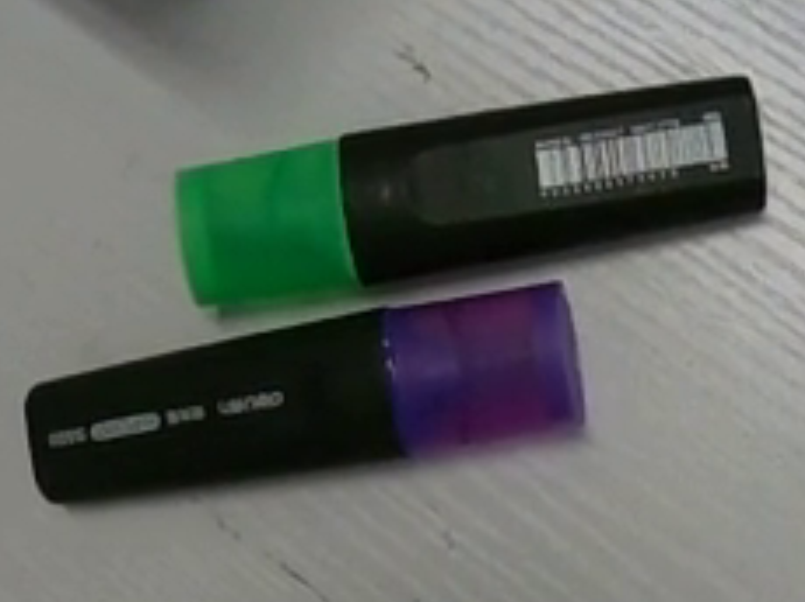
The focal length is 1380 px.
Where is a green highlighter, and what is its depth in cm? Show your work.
Position in the image: (404, 204)
Edges: (184, 245), (761, 134)
Apparent span = sqrt((761 - 184)^2 + (245 - 134)^2) = 588 px
True span ≈ 10.4 cm
Distance from the camera = focal length * true span / apparent span = 1380 * 10.4 / 588 = 24.4 cm
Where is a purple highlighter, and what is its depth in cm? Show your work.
Position in the image: (460, 372)
Edges: (33, 440), (576, 356)
Apparent span = sqrt((576 - 33)^2 + (440 - 356)^2) = 549 px
True span ≈ 10.4 cm
Distance from the camera = focal length * true span / apparent span = 1380 * 10.4 / 549 = 26.1 cm
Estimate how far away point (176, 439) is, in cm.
25.2
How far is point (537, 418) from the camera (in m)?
0.240
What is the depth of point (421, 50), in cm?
25.4
